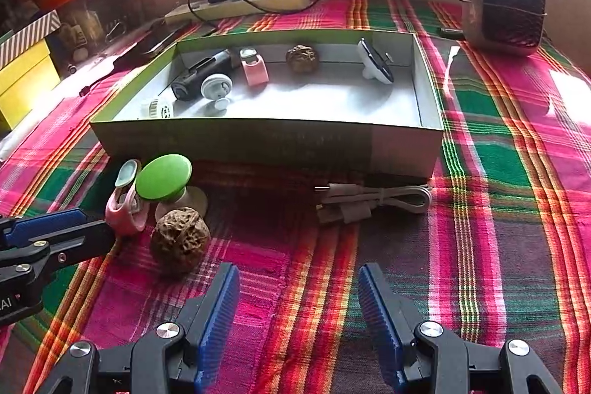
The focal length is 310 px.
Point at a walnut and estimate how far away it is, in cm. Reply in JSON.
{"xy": [179, 238], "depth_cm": 13.2}
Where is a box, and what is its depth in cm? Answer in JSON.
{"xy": [349, 105], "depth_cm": 22.3}
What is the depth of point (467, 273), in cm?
12.8
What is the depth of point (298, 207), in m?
0.17
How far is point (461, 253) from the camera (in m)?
0.14
